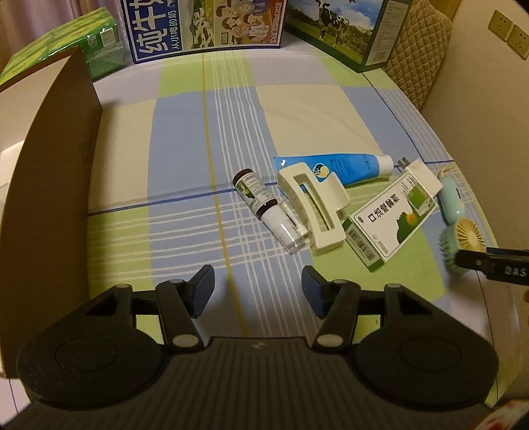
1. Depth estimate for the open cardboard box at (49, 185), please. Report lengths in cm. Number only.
14.7
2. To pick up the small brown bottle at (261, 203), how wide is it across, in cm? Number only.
2.1
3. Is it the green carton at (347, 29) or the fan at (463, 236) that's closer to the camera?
fan
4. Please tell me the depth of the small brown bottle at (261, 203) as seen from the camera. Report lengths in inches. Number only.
8.7
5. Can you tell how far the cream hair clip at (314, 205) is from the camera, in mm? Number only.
221
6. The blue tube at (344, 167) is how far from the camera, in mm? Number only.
262
